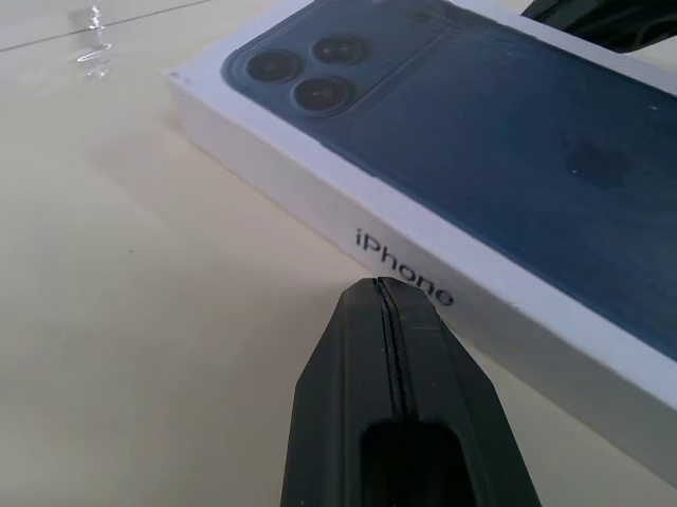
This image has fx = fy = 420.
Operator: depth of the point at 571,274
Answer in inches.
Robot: Estimated at 3.3 in.
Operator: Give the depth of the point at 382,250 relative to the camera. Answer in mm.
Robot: Maybe 99 mm.
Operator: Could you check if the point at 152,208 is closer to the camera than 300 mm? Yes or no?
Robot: yes
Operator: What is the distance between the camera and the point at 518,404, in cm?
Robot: The camera is 9.3 cm from the point at 518,404.
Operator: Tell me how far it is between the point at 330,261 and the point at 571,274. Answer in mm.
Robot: Looks like 56 mm.
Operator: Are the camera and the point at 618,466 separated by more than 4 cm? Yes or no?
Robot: yes
